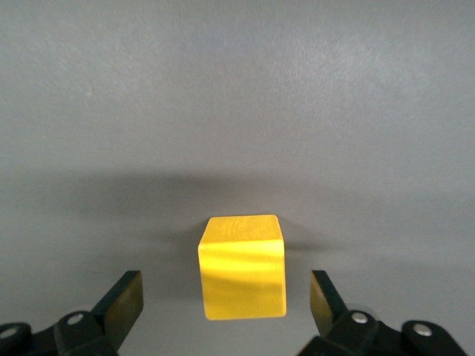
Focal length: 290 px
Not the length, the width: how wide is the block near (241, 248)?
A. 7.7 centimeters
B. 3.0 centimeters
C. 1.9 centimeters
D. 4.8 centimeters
D.

